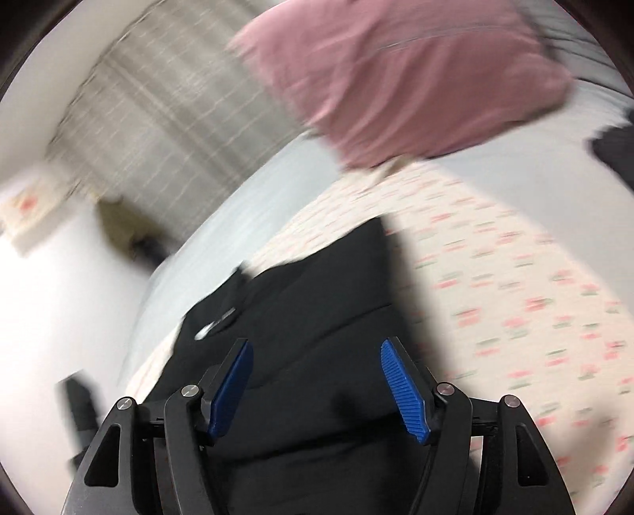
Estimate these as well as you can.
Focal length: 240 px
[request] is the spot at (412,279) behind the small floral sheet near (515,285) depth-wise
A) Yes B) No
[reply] A
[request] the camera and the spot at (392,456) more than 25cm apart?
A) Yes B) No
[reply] B
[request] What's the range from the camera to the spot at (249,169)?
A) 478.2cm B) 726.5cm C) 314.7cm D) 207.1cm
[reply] D
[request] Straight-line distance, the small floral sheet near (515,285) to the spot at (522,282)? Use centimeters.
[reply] 0.8cm
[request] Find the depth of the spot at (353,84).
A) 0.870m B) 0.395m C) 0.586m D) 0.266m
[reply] D
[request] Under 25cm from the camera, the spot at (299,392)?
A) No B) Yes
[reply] B
